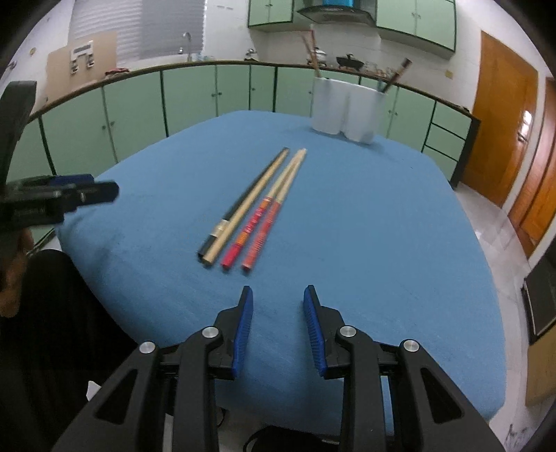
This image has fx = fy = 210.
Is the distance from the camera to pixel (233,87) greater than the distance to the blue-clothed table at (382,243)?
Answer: Yes.
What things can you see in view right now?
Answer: I can see a table with a blue covering, some thin sticks lying on it, a white holder with utensils in it, green cabinets and a wooden door.
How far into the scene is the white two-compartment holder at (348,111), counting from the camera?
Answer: 14.6 inches.
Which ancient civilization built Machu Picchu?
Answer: The Inca
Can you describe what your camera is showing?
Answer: The picture shows a kitchen with a blue-covered table where a few slender sticks lie side by side, with a white utensil holder beyond them and pale green cabinets around the room.
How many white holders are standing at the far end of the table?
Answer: There is one white holder, and it has two compartments.
